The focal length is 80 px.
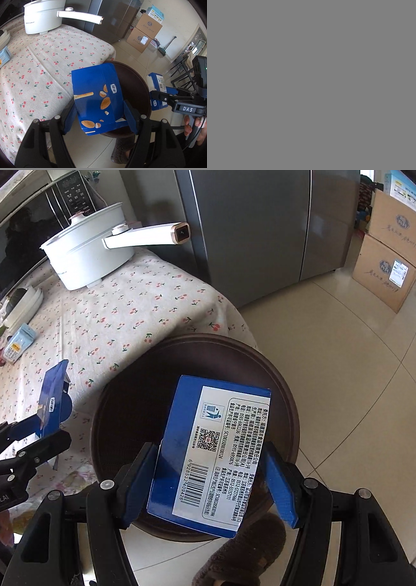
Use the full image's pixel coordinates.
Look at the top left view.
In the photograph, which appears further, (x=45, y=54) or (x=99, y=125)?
(x=45, y=54)

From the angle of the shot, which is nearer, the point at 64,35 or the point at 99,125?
the point at 99,125

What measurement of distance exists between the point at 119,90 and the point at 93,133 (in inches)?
2.90

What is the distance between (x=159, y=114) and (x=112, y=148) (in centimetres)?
59.0

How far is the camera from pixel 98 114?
0.100 meters

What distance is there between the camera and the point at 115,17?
473 mm

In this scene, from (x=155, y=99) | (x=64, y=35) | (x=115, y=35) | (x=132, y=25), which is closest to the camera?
(x=155, y=99)

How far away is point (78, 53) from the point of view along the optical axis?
0.733 feet

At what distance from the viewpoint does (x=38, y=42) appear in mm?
210

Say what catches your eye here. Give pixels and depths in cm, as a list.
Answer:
- blue almond-print carton [97, 98]: 10.4 cm

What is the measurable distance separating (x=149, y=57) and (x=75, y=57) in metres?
1.326

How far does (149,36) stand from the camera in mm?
859

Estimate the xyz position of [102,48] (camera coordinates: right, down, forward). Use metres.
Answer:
(0.006, -0.116, 0.268)

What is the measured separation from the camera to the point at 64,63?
0.188 m

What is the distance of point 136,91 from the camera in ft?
1.046

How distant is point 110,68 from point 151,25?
1.214 meters

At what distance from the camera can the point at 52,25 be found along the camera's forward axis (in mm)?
248

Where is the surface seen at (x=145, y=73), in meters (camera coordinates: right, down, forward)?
(0.530, -0.093, 0.824)
